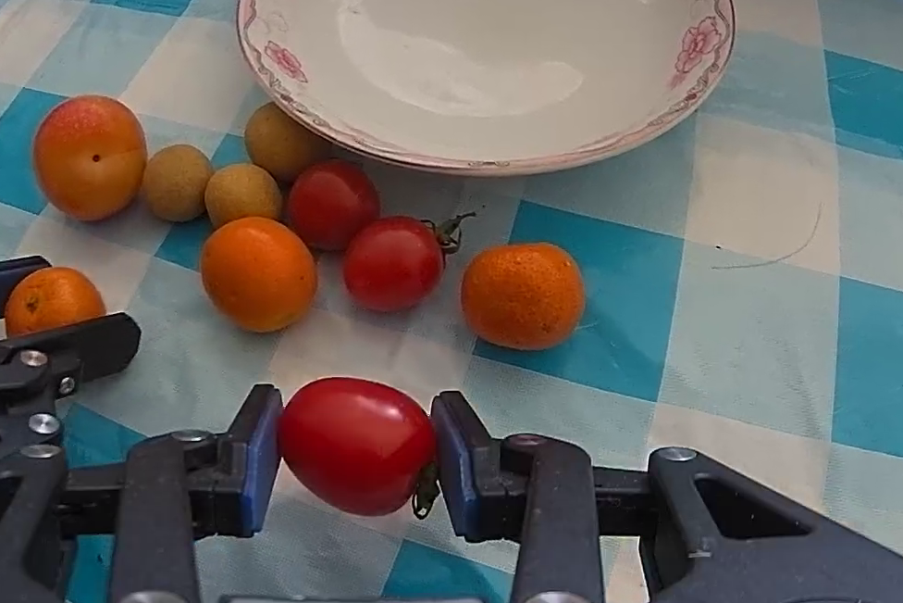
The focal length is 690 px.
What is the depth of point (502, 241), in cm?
21.4
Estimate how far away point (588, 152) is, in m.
0.18
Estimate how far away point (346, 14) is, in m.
0.27
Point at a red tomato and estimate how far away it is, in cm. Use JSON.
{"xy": [359, 444], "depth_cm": 12.4}
